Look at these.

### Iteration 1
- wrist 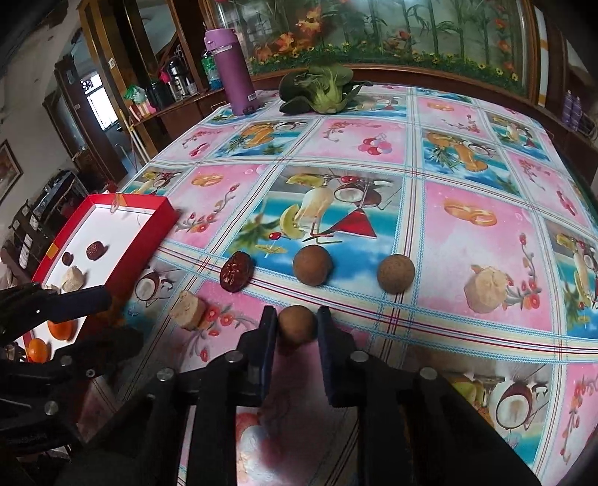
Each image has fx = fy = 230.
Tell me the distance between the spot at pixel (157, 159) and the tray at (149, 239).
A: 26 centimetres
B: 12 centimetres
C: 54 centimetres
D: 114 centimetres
A: 26 centimetres
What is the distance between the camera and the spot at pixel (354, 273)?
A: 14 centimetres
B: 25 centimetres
A: 14 centimetres
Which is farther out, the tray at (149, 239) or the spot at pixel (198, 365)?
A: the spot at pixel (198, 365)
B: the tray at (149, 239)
B: the tray at (149, 239)
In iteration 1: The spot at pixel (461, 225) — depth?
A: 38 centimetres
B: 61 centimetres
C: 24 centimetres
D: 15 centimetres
D: 15 centimetres
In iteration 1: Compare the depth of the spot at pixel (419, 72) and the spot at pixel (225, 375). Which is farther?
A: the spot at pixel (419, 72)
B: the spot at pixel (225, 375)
A: the spot at pixel (419, 72)

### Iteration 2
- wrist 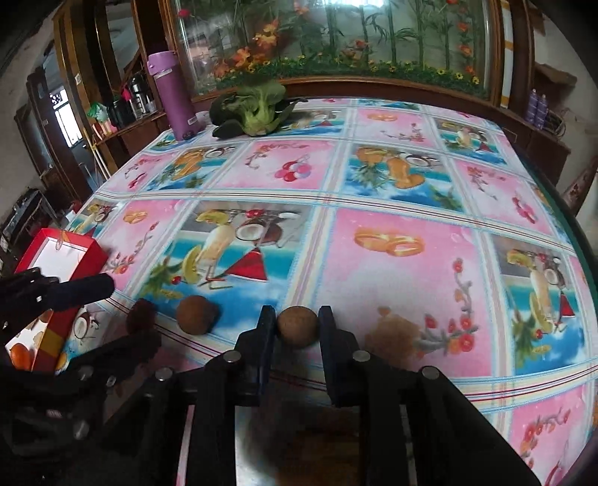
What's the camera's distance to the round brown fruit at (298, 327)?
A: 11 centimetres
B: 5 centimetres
A: 11 centimetres
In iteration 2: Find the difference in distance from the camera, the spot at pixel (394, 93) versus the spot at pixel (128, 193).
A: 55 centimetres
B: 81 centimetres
A: 55 centimetres
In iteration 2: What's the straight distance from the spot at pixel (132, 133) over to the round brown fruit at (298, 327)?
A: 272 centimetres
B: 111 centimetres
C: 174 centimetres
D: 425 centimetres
C: 174 centimetres
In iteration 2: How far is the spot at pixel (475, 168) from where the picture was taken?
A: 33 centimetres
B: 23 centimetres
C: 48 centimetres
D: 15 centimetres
B: 23 centimetres
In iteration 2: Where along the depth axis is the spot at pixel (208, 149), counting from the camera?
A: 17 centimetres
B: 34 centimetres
B: 34 centimetres
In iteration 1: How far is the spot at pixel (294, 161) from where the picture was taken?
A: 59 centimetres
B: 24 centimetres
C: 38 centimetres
B: 24 centimetres
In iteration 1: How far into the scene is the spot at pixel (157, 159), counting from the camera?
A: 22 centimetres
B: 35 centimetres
B: 35 centimetres
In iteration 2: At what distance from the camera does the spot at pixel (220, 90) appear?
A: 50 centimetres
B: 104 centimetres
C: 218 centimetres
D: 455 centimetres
B: 104 centimetres
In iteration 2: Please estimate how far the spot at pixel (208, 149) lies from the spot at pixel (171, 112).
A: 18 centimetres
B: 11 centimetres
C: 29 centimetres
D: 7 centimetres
A: 18 centimetres
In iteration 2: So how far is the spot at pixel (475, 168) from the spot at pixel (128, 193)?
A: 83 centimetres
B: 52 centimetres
B: 52 centimetres
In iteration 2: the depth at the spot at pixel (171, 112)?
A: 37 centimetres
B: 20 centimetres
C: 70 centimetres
A: 37 centimetres
